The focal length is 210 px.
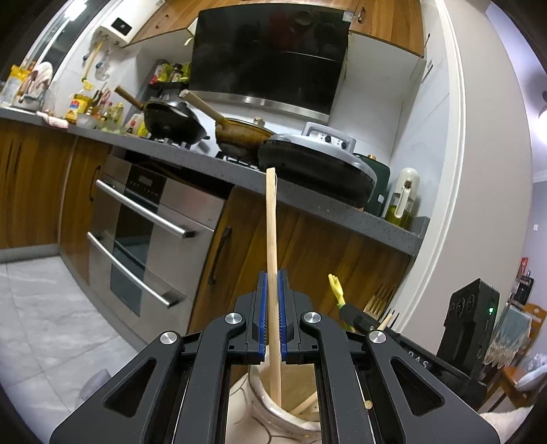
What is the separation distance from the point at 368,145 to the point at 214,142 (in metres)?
0.814

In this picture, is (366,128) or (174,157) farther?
(366,128)

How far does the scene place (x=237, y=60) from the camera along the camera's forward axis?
2.829ft

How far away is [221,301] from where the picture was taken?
19.48 inches

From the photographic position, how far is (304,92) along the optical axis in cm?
86.5

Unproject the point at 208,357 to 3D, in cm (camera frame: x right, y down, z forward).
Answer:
(-2.2, 4.3, 5.7)

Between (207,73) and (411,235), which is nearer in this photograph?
(411,235)

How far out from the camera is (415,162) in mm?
530

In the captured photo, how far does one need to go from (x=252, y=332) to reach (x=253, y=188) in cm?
38.2

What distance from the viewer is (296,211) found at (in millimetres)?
444

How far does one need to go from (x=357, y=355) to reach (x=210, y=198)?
47.8cm

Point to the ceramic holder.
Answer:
[259,406]

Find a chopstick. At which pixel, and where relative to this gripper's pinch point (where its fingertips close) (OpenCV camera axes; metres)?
(271,232), offset (-0.001, -0.030, 0.019)

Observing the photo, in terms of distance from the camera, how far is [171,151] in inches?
19.03

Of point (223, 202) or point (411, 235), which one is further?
point (223, 202)

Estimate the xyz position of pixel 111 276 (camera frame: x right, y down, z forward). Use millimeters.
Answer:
(-617, 192, 611)

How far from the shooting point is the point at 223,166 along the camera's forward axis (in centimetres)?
45.0

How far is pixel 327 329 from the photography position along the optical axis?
0.072m

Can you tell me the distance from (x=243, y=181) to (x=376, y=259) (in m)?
0.331
